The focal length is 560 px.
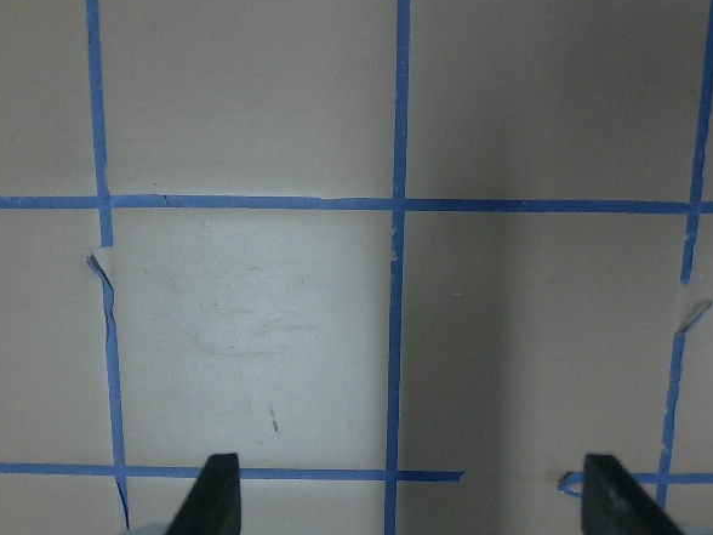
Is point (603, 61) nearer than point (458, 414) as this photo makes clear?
Yes

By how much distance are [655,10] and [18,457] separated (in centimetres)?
65.3

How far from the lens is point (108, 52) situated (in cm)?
44.4

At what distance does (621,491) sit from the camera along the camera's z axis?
0.124 meters

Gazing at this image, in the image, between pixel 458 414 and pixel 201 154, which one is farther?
pixel 458 414

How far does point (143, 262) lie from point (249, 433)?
17.4 centimetres

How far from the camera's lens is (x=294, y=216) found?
0.463 meters

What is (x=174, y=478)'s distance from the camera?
1.656 feet

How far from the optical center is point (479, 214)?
46.0 cm

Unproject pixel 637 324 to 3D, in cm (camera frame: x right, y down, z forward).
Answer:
(23.8, 4.8, 47.3)

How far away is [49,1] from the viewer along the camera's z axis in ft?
1.439

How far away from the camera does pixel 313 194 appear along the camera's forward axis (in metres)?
0.460

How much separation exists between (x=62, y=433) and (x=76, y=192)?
0.701ft

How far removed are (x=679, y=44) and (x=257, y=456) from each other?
0.487 meters

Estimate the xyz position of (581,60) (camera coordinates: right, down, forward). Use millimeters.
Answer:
(176, -163, 438)

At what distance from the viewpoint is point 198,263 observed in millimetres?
472

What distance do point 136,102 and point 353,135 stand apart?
0.175 m

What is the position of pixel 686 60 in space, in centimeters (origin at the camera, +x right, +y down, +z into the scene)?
(25.9, -16.3, 43.7)

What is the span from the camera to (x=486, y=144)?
45.1 centimetres

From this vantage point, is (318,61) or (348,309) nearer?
(318,61)

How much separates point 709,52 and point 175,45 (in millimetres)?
419
